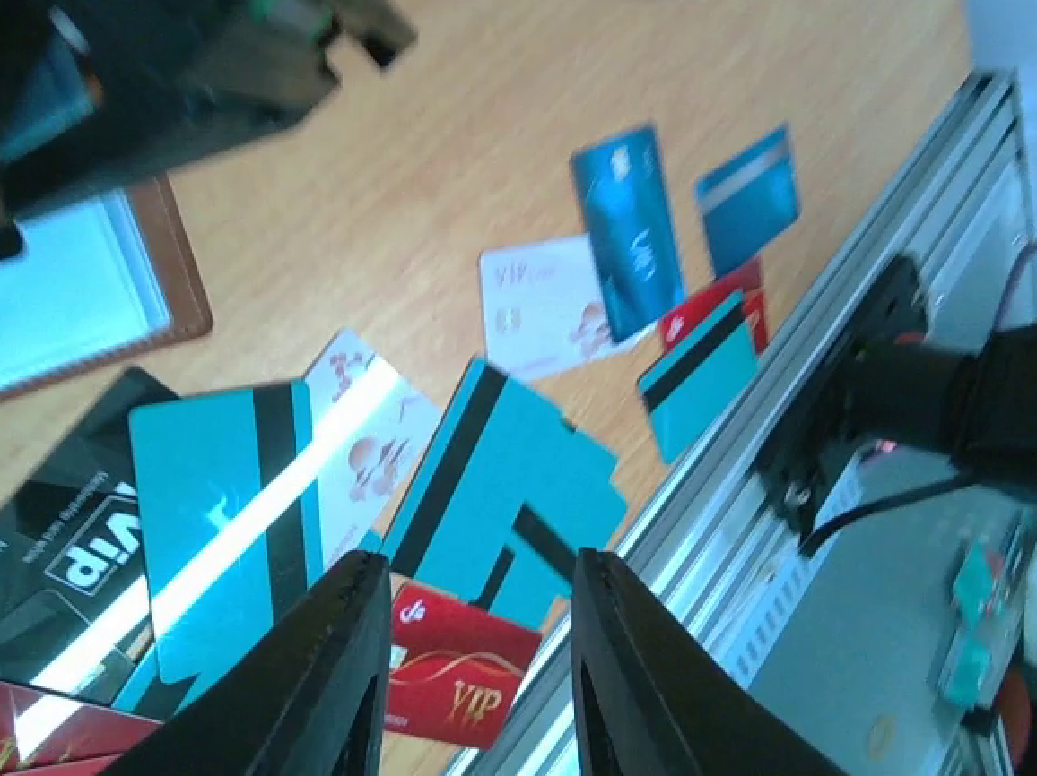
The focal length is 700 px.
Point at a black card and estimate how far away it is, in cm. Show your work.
Pixel: (65, 534)
Endpoints: (14, 494), (122, 592)
Size in pixels = sqrt((122 - 14)**2 + (592 - 494)**2) = 146 px
Actual size ~ 4.1 cm
Depth = focal length * actual size / size in pixels = 700 * 4.1 / 146 = 19.7 cm
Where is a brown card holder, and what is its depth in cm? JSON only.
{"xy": [153, 203], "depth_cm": 19.1}
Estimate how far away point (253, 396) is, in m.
0.215
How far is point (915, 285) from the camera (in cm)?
47.1
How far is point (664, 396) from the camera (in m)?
0.338
